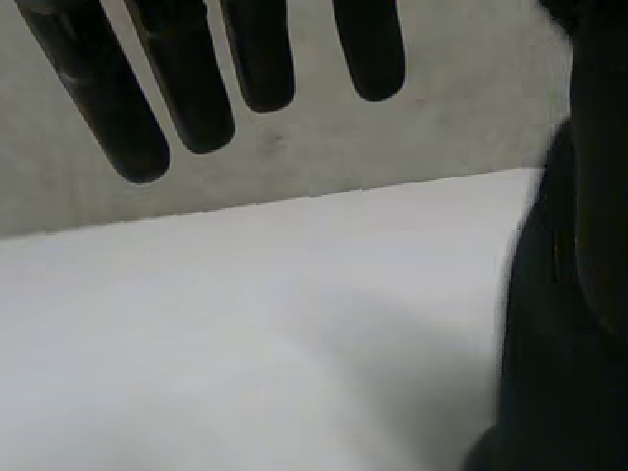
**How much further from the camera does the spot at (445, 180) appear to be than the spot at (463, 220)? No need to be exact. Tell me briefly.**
Looks like 13 centimeters.

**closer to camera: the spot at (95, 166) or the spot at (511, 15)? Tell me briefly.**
Looks like the spot at (95, 166).

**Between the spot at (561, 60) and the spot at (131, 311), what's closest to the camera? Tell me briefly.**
That's the spot at (131, 311).

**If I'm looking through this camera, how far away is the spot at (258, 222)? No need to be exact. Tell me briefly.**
I'd say 72 centimeters.

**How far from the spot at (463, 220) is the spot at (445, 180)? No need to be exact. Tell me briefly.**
Estimated: 14 centimeters.

